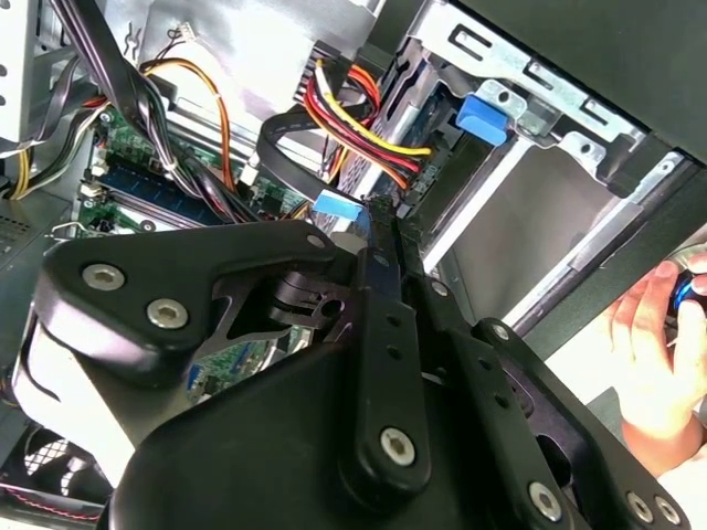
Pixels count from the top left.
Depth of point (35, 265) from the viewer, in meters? Looks like 0.309 m.
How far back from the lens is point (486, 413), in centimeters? It's 7.7 cm away.
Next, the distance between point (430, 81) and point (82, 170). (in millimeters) About 278 mm apart.
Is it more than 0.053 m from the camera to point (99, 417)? yes
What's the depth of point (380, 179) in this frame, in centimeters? Estimated at 16.9 cm.
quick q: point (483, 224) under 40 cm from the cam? yes
